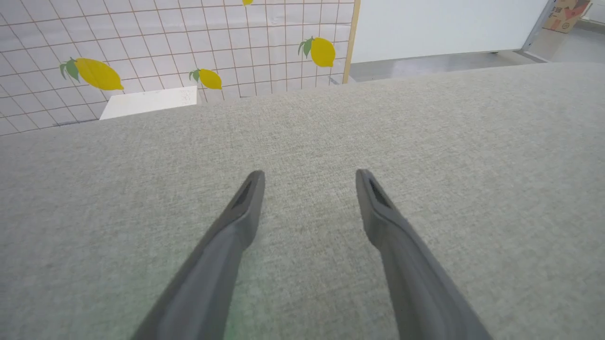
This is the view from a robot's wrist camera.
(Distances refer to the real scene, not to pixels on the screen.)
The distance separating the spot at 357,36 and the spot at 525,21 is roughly 94.6 centimeters.
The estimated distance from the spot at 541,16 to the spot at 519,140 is 154.8 centimeters.
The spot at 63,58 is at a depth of 50.9 centimeters.
